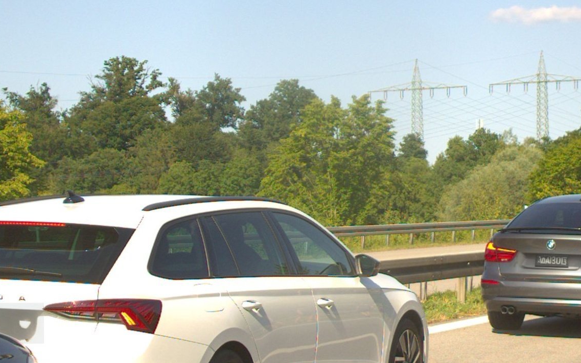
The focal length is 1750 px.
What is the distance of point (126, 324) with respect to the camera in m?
8.66

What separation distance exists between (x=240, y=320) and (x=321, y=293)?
109 cm

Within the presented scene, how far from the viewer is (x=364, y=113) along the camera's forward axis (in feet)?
256

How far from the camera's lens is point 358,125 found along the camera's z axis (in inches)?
2967

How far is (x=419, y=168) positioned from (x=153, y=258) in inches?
2696

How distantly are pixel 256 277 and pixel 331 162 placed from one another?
67.7 meters

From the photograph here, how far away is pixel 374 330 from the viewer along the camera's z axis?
429 inches

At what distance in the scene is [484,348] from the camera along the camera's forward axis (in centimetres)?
1662

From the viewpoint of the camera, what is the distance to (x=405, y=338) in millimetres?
11369

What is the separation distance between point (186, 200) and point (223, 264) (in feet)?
2.07

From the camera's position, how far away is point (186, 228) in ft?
31.1

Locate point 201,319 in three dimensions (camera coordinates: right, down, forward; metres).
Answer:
(-0.46, 0.70, 8.92)

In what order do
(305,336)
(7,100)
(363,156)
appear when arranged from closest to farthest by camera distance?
1. (305,336)
2. (7,100)
3. (363,156)

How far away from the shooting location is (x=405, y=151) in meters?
75.8

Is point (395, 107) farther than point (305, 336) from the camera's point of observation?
Yes

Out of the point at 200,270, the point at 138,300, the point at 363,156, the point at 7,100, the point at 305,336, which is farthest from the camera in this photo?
the point at 363,156

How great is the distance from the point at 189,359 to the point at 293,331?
3.83 ft

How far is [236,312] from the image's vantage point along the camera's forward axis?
928 centimetres

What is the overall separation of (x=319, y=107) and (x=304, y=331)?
65914 mm

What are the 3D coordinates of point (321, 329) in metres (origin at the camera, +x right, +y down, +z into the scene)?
(0.18, 0.85, 10.18)

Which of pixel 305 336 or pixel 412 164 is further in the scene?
pixel 412 164

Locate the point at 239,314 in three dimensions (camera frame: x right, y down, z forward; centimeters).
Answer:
(-27, 70, 926)

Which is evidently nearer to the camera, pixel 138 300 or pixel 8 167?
pixel 138 300
